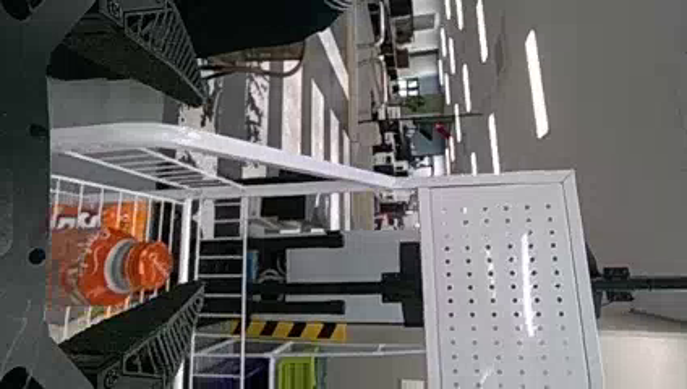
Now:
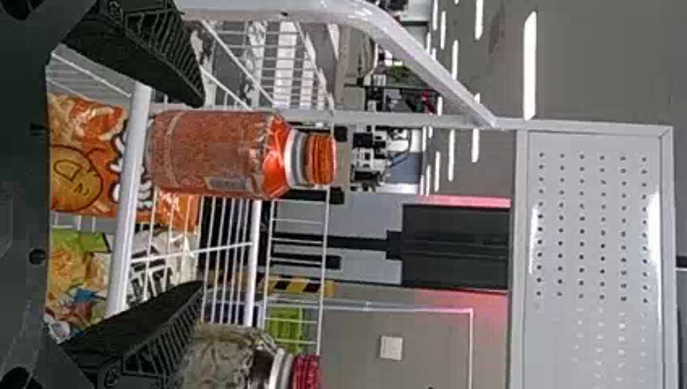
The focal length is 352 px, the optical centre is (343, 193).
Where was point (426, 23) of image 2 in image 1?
[437, 50]
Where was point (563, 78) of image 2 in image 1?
[570, 93]
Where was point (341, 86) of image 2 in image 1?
[355, 123]
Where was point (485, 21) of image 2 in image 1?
[489, 45]
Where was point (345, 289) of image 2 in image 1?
[359, 332]
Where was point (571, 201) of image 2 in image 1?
[477, 255]
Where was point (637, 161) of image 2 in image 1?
[542, 209]
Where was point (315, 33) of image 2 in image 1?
[320, 77]
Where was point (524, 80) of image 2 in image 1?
[533, 98]
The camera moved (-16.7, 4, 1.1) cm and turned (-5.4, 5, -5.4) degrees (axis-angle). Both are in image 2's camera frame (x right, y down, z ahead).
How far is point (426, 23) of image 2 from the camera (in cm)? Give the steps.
Same point in image 1: (437, 50)
Lens distortion: small
Without the rotation = (437, 50) rotated by (5.4, -5, 5.4) degrees = (423, 22)
Shift in x = 423 - 426 = -3 px, too small to triangulate
Depth by eye ≈ 1086.2 cm
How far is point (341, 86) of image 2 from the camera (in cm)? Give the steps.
Same point in image 1: (355, 123)
Lens distortion: small
Without the rotation = (355, 123) rotated by (5.4, -5, 5.4) degrees = (332, 88)
Shift in x = 332 - 341 = -9 px, too small to triangulate
Depth by eye ≈ 645.8 cm
